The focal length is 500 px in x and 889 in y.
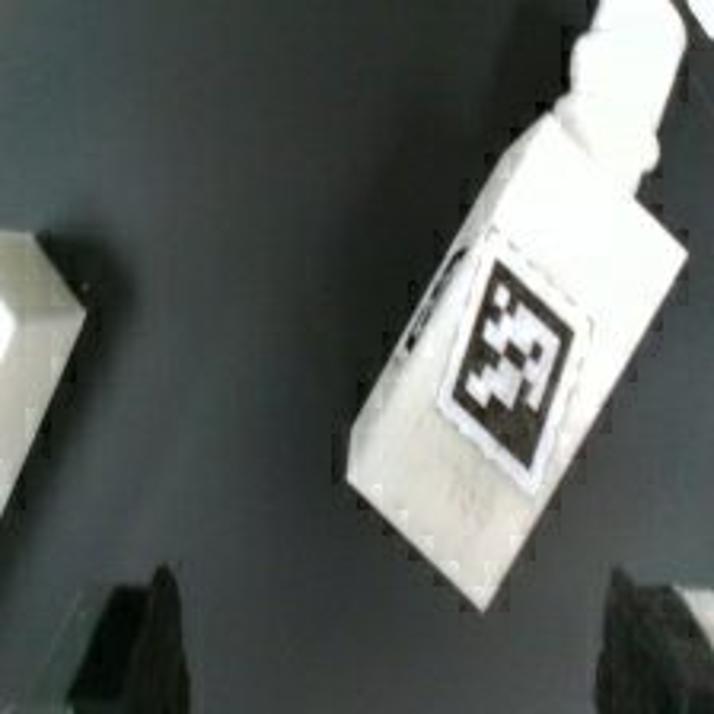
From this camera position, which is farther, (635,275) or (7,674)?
(7,674)

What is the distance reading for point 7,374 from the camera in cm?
11.8

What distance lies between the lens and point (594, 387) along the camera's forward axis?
0.110 metres

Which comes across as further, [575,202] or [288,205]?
[288,205]

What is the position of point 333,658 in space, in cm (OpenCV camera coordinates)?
(-0.9, 5.1, 15.0)

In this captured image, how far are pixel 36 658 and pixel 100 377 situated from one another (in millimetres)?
53

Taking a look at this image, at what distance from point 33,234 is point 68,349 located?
0.022 m

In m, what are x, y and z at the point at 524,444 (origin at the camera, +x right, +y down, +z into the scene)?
(0.036, 0.012, 0.111)

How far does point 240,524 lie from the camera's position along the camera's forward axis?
14.8 centimetres

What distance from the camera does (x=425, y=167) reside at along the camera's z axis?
0.470ft

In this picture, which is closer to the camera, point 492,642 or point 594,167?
point 594,167

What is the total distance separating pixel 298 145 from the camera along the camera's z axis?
143 mm

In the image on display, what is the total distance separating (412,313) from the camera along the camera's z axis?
0.476 feet

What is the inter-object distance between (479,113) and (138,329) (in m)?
0.104

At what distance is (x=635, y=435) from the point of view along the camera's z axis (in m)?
0.146

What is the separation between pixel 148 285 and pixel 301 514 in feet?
0.190

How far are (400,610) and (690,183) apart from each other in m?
0.108

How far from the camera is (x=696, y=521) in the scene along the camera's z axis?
0.147 meters

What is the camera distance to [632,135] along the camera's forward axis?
118 millimetres

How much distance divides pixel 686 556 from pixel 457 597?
0.067 meters

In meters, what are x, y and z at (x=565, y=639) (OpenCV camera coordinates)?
(0.060, 0.048, 0.149)
